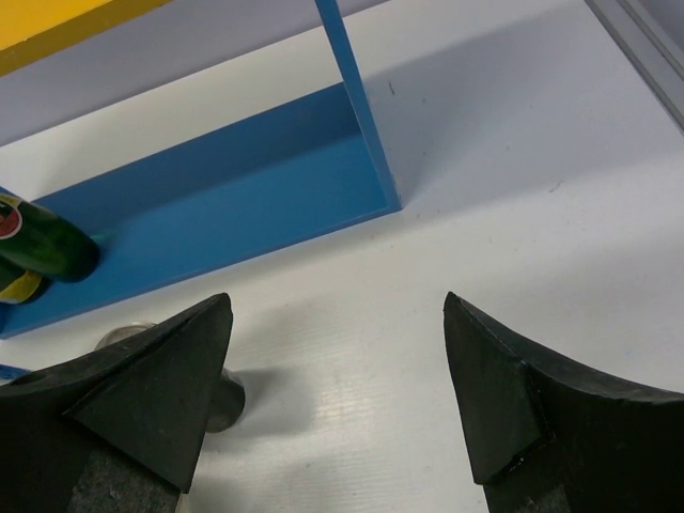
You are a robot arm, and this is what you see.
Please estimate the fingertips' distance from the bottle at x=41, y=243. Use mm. 433 millimetres.
